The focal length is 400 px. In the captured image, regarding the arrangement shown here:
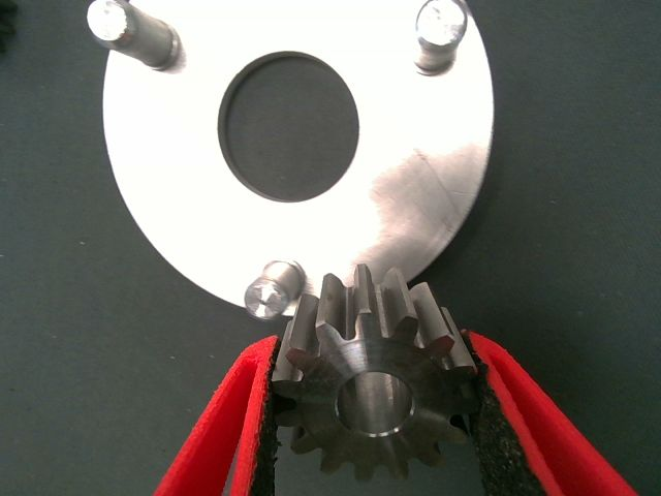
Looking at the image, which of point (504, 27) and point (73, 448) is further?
point (73, 448)

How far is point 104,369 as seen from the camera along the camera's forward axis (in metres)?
0.172

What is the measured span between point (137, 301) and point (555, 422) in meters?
0.153

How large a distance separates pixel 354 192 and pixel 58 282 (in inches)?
5.14

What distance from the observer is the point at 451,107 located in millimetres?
129

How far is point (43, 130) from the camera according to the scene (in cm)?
15.4

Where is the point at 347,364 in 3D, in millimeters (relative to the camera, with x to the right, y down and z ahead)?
(3, 21, 77)

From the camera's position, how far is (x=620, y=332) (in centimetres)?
14.4

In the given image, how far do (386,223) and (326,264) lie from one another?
0.026 metres

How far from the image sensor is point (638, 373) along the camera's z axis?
0.478 ft

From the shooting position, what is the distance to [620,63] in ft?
0.415

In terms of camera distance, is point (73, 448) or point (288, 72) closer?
point (288, 72)

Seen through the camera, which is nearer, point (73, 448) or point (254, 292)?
point (254, 292)

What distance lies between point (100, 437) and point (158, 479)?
3.3 cm

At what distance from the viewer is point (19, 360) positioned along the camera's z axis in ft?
0.580

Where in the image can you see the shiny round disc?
(412, 207)

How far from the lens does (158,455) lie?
0.177 meters

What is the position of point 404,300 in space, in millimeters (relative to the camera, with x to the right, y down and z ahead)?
(14, 9, 80)
